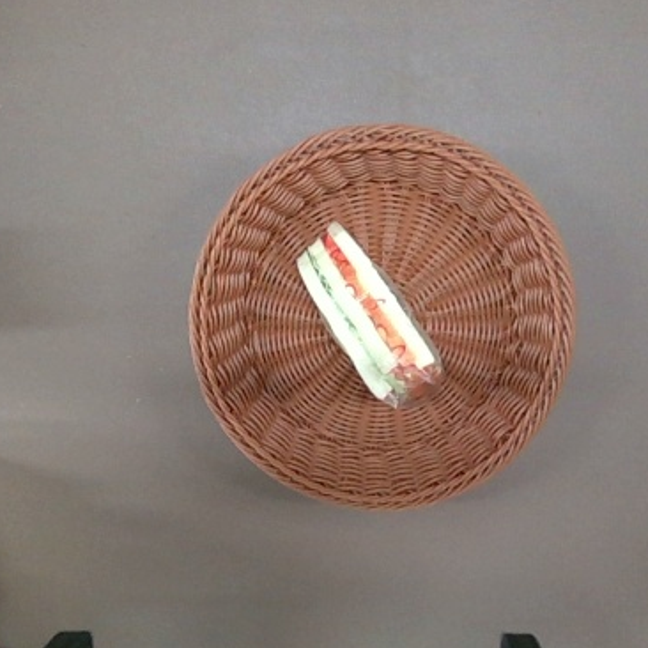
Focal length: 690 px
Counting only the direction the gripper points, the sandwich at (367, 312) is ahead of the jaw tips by 33.5 cm.
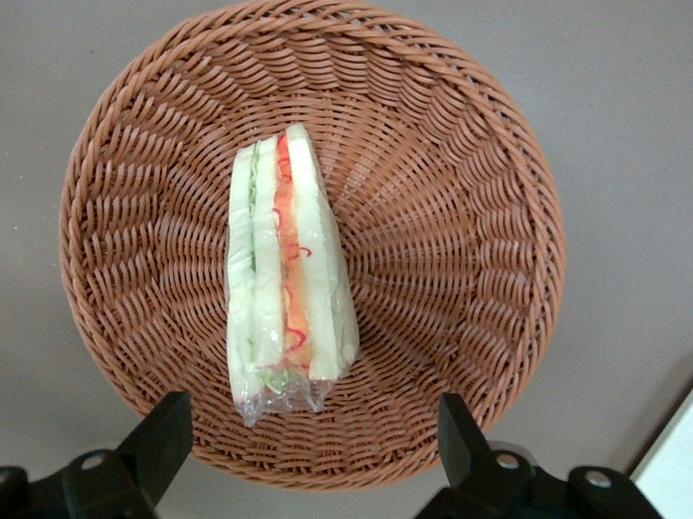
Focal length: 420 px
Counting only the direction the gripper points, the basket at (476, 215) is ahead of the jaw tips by 11.8 cm.
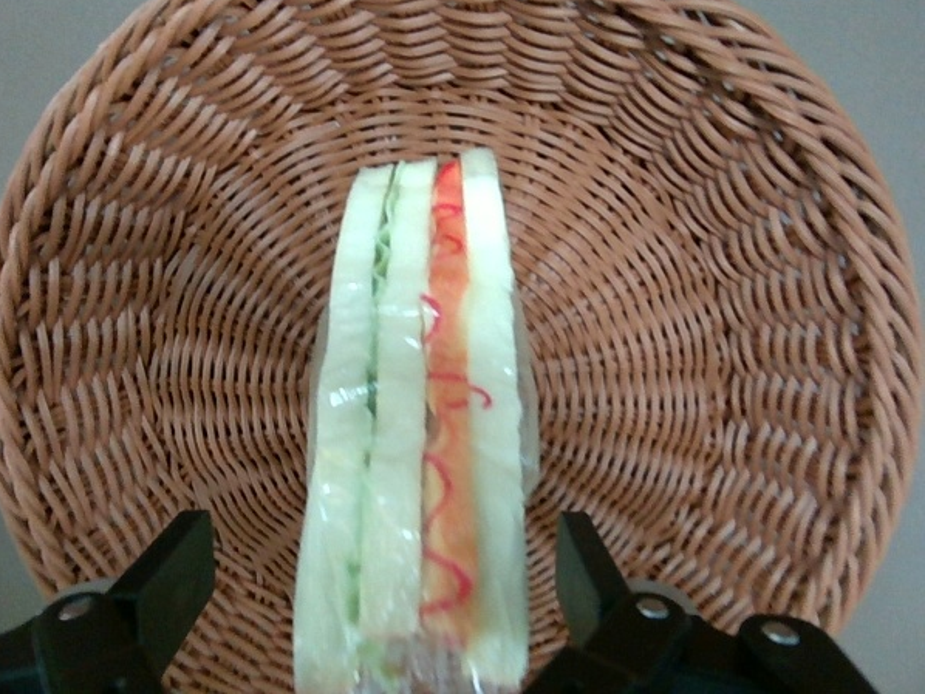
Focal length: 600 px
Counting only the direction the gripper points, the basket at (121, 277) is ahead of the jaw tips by 6.1 cm.
